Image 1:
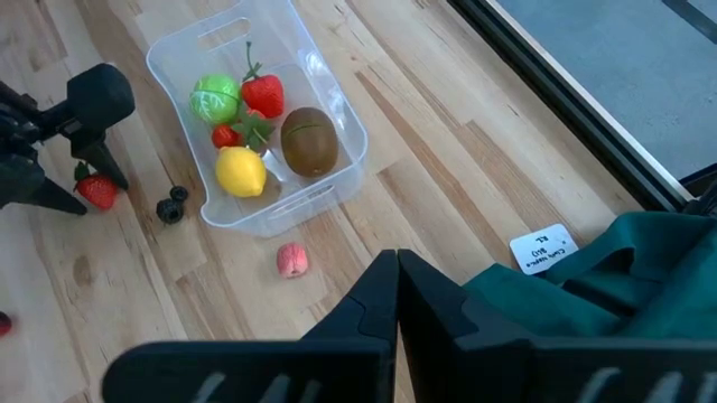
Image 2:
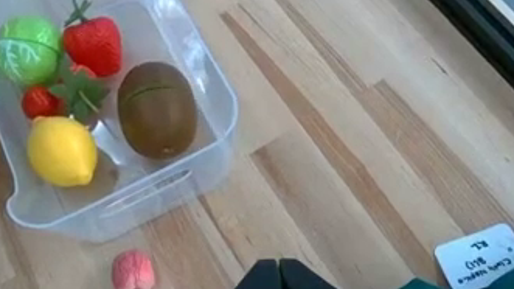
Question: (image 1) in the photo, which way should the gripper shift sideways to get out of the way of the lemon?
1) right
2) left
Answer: 1) right

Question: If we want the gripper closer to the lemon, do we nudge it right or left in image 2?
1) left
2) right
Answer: 1) left

